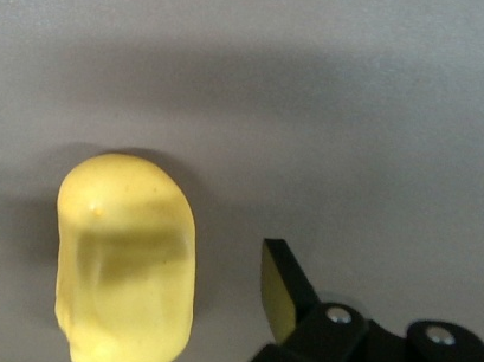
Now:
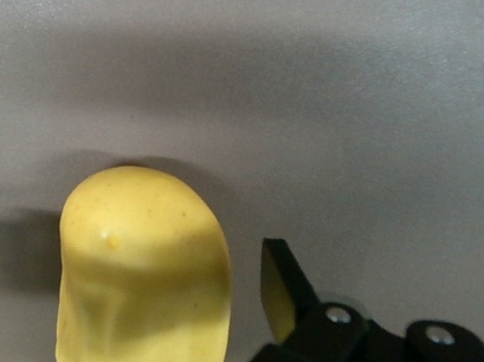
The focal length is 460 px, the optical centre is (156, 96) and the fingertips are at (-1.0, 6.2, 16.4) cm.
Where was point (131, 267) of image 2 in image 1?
[113, 233]
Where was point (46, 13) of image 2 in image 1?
[45, 30]
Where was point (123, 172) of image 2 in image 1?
[107, 158]
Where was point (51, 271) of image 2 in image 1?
[51, 243]
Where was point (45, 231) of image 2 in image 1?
[45, 207]
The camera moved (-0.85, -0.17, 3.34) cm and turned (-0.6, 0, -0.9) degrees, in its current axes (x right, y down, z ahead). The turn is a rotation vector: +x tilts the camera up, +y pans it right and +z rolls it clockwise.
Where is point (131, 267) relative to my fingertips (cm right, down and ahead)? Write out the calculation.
Match in image 1: (113, 233)
Lens distortion: small
Without the rotation = (113, 233) rotated by (0.6, 0, 0.9) degrees = (111, 227)
Parallax in y = 227 - 267 = -40 px
Pixels from centre = 227 - 96 = 131 px
Depth = (focal length × move down - pixels from centre × move ahead) / parallax = (460 × (-0.17) - 131 × 3.34) / (-40) = (-78.2 - 437.54) / (-40) = -515.74 / (-40) = 12.9 cm
Right of the camera = (x - centre x) × depth / focal length = (131 - 156) × 12.9 / 460 = -0.7 cm
Down from the camera = (y - centre y) × depth / focal length = (267 - 96) × 12.9 / 460 = 4.8 cm
From the fingertips = (right, down, depth) - fingertips = (-0.7, 4.8, 12.9) - (-1.0, 6.2, 16.4) = (0.3, -1.4, -3.5) cm
Between the fingers? maybe
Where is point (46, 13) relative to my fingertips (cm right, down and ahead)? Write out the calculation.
Match in image 1: (45, 30)
Lens distortion: small, but the parallax is too slight for a reliable depth
Estimated depth ≈ 15.1 cm
Right of the camera = (x - centre x) × depth / focal length = (46 - 156) × 15.1 / 460 = -3.6 cm
Down from the camera = (y - centre y) × depth / focal length = (13 - 96) × 15.1 / 460 = -2.7 cm
From the fingertips = (right, down, depth) - fingertips = (-3.6, -2.7, 15.1) - (-1.0, 6.2, 16.4) = (-2.6, -8.9, -1.3) cm
Between the fingers? no
